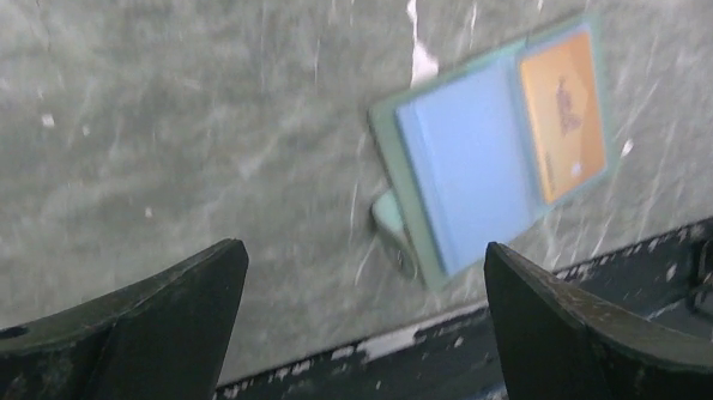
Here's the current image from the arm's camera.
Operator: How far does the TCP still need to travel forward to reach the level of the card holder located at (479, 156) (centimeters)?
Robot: 9.1cm.
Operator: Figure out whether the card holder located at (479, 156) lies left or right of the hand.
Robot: Right.
